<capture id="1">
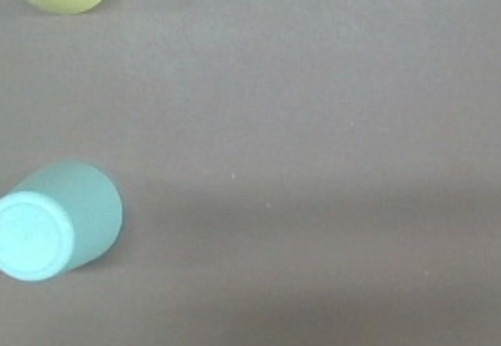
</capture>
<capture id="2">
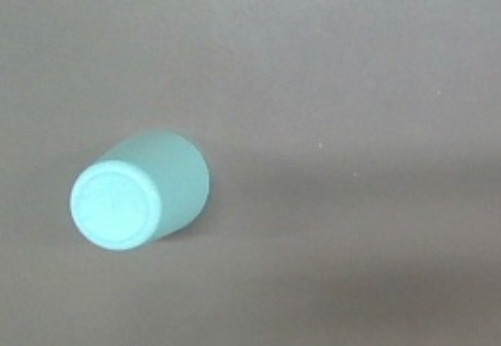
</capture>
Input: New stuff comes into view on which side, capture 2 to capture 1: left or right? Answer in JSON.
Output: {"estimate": "right"}
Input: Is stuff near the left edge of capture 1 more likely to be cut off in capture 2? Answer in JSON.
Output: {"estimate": "no"}
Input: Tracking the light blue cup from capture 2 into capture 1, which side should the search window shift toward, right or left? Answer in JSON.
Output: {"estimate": "left"}
